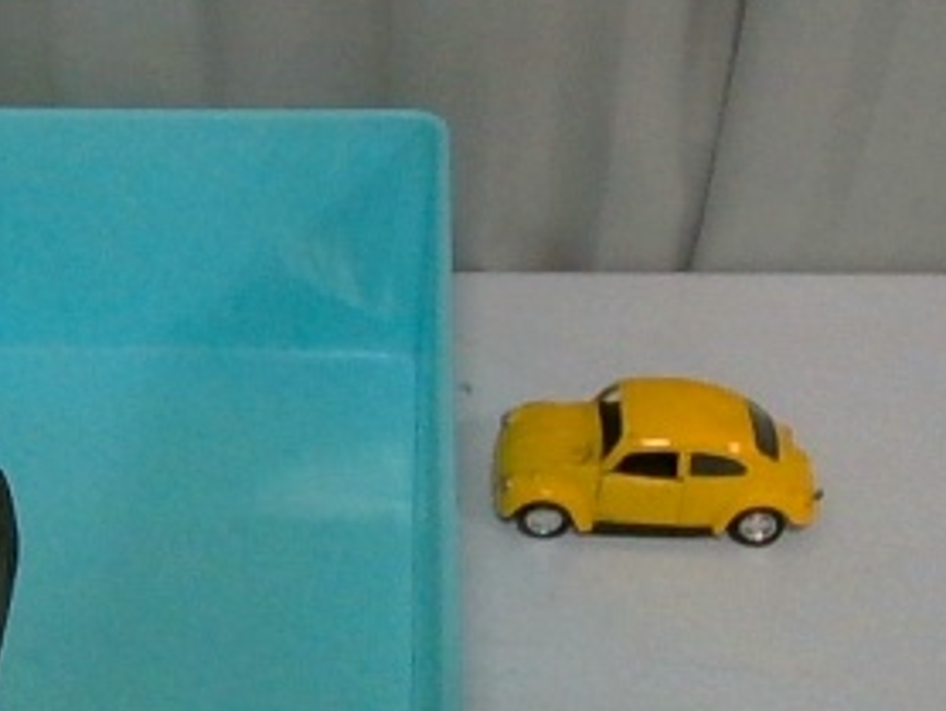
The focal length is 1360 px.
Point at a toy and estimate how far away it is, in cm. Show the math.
Location: (665, 457)
Endpoints: (498, 452), (811, 466)
Apparent size = sqrt((811 - 498)^2 + (466 - 452)^2) = 313 px
Physical size: about 10.1 cm
Distance from the camera = focal length * physical size / apparent size = 1360 * 10.1 / 313 = 43.9 cm
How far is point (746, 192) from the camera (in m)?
0.55
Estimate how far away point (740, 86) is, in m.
0.52
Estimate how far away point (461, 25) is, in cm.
50.4
